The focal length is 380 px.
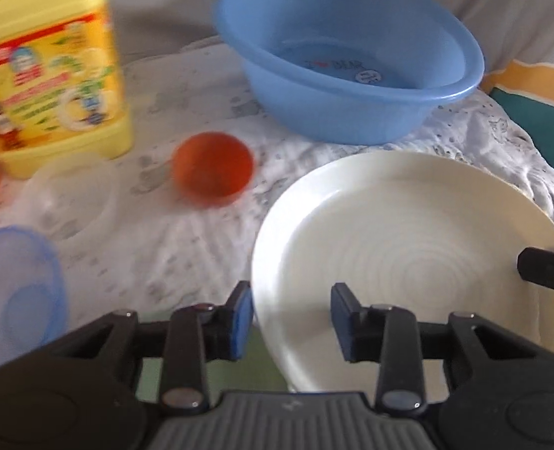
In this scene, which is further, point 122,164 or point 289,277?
point 122,164

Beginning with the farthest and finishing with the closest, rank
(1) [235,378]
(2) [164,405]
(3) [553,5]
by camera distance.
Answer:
(3) [553,5], (1) [235,378], (2) [164,405]

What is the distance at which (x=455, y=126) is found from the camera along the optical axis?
36.8cm

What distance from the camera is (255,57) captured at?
0.266 metres

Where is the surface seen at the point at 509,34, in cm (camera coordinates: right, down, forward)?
(35.0, -28.2, 42.6)

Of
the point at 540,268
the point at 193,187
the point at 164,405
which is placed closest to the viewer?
the point at 164,405

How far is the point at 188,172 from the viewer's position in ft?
0.952

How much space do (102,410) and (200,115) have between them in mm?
347

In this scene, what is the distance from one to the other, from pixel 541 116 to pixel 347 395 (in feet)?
1.697

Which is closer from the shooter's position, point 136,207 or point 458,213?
point 458,213

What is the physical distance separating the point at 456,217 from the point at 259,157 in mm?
189

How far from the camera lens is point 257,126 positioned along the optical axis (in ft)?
1.165

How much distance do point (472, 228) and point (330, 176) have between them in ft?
0.288

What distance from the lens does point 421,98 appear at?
0.831 feet

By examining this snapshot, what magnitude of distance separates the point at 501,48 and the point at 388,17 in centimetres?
20.9

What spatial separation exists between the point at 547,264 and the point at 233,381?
191mm

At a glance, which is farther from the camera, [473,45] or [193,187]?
[473,45]

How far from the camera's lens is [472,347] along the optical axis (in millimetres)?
77

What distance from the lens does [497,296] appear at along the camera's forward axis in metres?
0.173

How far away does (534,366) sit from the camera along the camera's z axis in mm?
61

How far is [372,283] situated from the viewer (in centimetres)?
17.6

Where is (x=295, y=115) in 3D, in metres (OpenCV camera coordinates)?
(0.016, -0.099, 0.325)

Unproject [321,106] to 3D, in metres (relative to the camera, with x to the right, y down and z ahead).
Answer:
(0.036, -0.096, 0.292)
